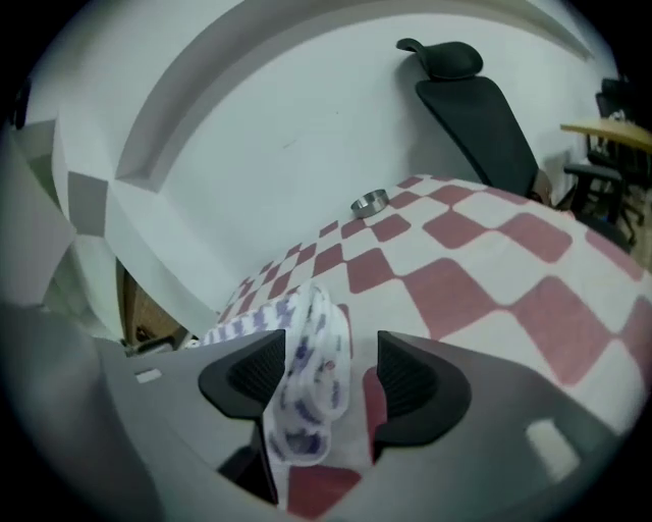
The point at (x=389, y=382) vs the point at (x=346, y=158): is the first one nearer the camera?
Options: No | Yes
Yes
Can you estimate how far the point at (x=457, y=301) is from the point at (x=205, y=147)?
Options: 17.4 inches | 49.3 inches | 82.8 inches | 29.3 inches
29.3 inches
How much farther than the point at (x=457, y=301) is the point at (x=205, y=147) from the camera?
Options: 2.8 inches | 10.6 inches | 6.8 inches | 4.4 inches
10.6 inches
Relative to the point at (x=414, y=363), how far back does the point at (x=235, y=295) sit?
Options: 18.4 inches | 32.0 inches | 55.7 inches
18.4 inches
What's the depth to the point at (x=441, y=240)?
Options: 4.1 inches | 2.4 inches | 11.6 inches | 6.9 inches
6.9 inches
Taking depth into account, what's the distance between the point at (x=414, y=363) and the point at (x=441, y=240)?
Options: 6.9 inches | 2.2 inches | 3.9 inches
6.9 inches
